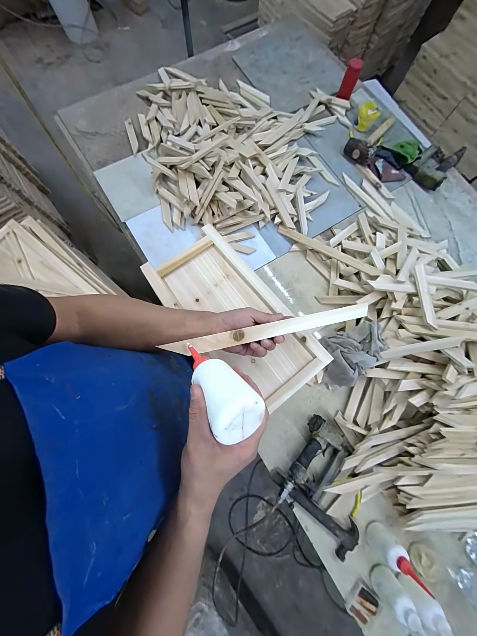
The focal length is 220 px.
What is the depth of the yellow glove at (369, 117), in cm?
87.6
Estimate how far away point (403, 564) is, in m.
0.530
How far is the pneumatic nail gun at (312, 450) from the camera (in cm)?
63.9
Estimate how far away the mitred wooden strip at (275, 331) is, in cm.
41.1
